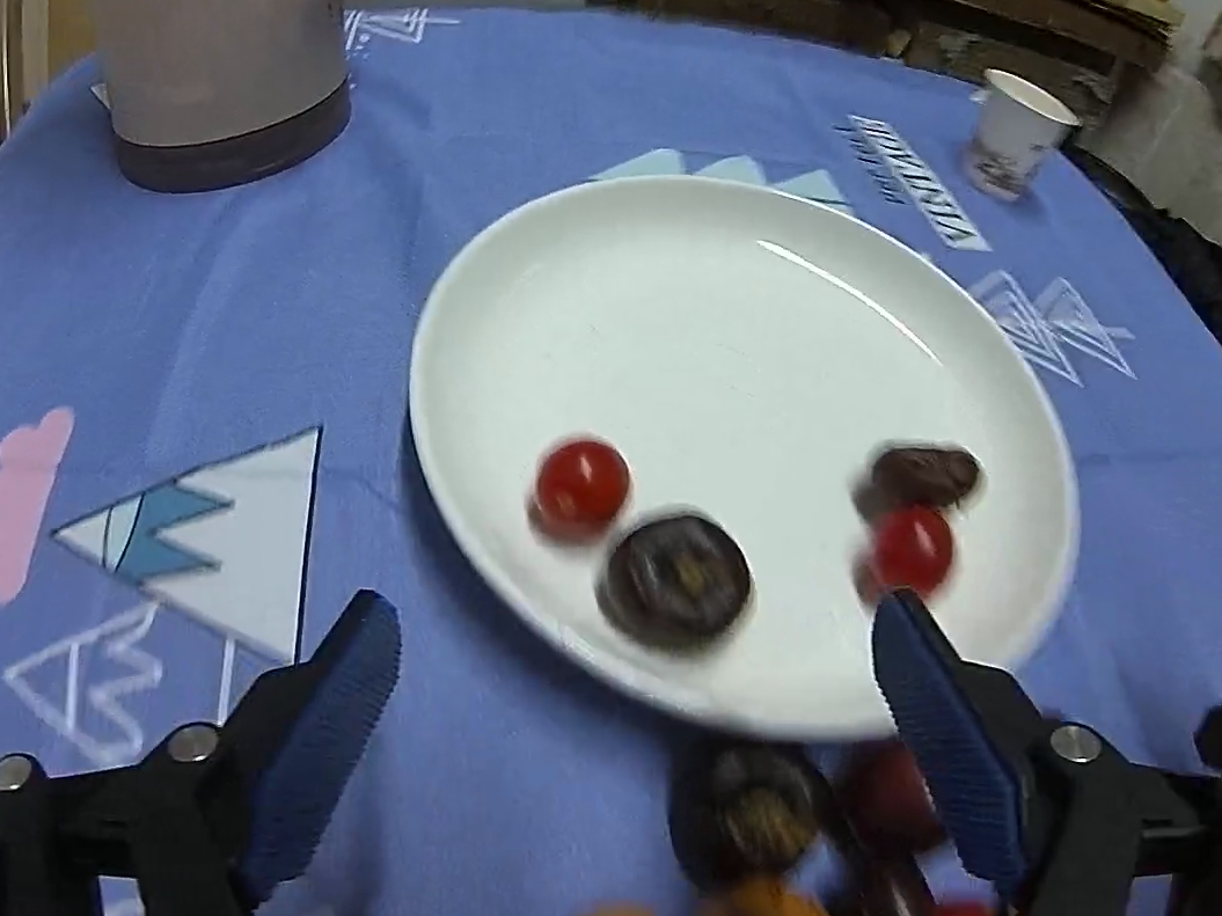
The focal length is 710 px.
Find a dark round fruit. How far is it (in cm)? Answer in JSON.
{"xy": [679, 577], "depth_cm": 19.8}
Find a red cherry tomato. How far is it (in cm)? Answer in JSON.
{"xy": [584, 484], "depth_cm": 21.2}
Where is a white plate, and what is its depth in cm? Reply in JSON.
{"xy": [729, 270], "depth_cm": 33.1}
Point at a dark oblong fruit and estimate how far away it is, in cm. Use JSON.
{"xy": [926, 475], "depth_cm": 23.9}
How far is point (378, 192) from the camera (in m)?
0.347
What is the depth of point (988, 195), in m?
0.478
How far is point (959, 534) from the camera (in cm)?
25.8
